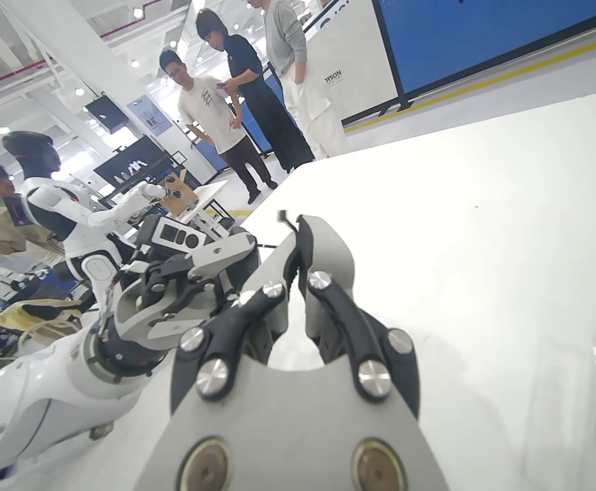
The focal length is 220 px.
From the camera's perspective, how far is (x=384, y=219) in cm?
33.4

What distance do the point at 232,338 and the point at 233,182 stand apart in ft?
12.951

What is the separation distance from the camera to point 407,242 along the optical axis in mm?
280

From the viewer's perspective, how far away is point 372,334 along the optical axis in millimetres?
69

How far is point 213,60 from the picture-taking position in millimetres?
4347

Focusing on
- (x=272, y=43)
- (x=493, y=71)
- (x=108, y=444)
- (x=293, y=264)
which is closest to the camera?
(x=293, y=264)

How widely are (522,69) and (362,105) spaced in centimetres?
125.4

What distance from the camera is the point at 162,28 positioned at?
3.881 metres

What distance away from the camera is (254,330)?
0.250 ft

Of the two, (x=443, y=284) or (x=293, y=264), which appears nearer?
(x=293, y=264)

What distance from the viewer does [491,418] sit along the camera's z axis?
14.1 centimetres

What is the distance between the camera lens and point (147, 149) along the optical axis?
3.422m

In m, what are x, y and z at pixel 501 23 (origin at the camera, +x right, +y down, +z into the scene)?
(1.382, -1.471, 1.450)

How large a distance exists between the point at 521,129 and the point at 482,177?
0.109 m

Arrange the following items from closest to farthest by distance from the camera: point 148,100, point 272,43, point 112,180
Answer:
point 272,43, point 112,180, point 148,100

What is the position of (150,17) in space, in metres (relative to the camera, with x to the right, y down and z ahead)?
(-2.766, -3.929, 3.740)

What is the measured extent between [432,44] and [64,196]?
2740mm

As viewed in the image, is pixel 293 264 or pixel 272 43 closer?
pixel 293 264

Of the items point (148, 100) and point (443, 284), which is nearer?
point (443, 284)

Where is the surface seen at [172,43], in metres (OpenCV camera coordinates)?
(-2.573, -3.756, 4.102)

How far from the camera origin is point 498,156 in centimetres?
29.7

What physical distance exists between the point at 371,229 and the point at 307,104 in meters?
1.402

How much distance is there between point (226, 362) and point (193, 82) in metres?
2.351
